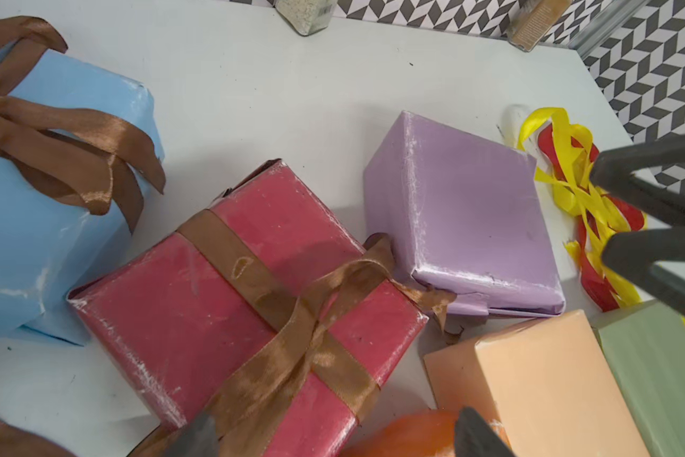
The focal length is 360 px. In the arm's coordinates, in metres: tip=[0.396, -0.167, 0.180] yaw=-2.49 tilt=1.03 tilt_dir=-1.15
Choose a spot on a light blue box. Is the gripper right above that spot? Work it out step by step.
Light blue box: pixel (0, 216)
Where the gripper would land: (241, 415)
Error right in the picture ≈ -0.118 m
Error up in the picture ≈ 0.073 m
Picture right, in the arm's axes = (cos(yaw), sin(yaw)) = (cos(-2.49), sin(-2.49)) = (-0.795, -0.606)
Picture up, in the arm's axes = (-sin(yaw), cos(yaw)) = (0.606, -0.795)
Move = error right × picture right + error up × picture up = -0.118 × (-0.795, -0.606) + 0.073 × (0.606, -0.795) = (0.138, 0.013) m
Goal = tip + move = (0.396, -0.167) + (0.138, 0.013) = (0.534, -0.154) m
Length of the move = √(0.138² + 0.013²) = 0.139 m
Lined up (within 0.02 m)? 0.139 ≥ 0.02, so no
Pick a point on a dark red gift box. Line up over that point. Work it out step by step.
Dark red gift box: pixel (197, 315)
Where the gripper would land: (241, 415)
Error right in the picture ≈ -0.025 m
Error up in the picture ≈ 0.041 m
Picture right, in the arm's axes = (cos(yaw), sin(yaw)) = (cos(-2.49), sin(-2.49)) = (-0.795, -0.606)
Picture up, in the arm's axes = (-sin(yaw), cos(yaw)) = (0.606, -0.795)
Move = error right × picture right + error up × picture up = -0.025 × (-0.795, -0.606) + 0.041 × (0.606, -0.795) = (0.045, -0.017) m
Goal = tip + move = (0.396, -0.167) + (0.045, -0.017) = (0.441, -0.184) m
Length of the move = √(0.045² + (-0.017)²) = 0.048 m
Lined up to begin with (within 0.02 m)? 0.048 ≥ 0.02, so no
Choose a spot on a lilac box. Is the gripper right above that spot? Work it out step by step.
Lilac box: pixel (467, 205)
Where the gripper would land: (241, 415)
Error right in the picture ≈ 0.163 m
Error up in the picture ≈ 0.135 m
Picture right, in the arm's axes = (cos(yaw), sin(yaw)) = (cos(-2.49), sin(-2.49)) = (-0.795, -0.606)
Picture up, in the arm's axes = (-sin(yaw), cos(yaw)) = (0.606, -0.795)
Move = error right × picture right + error up × picture up = 0.163 × (-0.795, -0.606) + 0.135 × (0.606, -0.795) = (-0.048, -0.206) m
Goal = tip + move = (0.396, -0.167) + (-0.048, -0.206) = (0.348, -0.373) m
Length of the move = √((-0.048)² + (-0.206)²) = 0.212 m
Lined up (within 0.02 m)? 0.212 ≥ 0.02, so no
